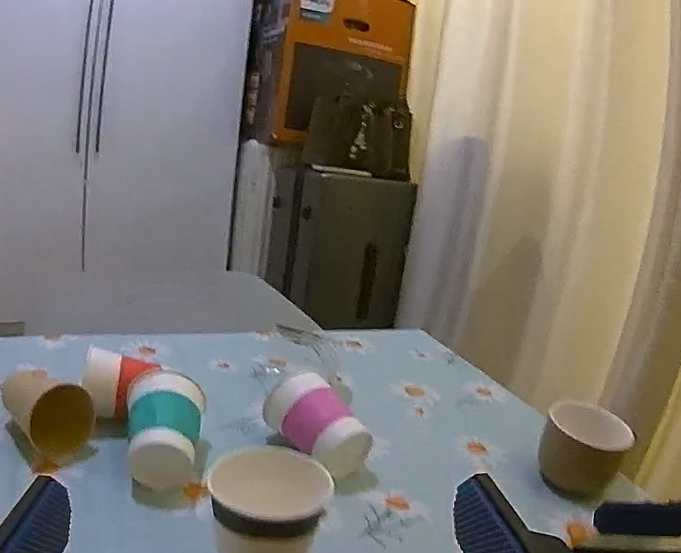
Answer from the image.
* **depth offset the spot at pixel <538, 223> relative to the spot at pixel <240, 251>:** -0.6 meters.
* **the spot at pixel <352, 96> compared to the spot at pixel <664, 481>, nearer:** The spot at pixel <664, 481>.
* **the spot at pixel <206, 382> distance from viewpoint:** 0.6 meters.
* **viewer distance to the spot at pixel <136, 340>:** 0.7 meters.
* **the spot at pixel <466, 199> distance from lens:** 1.3 meters.
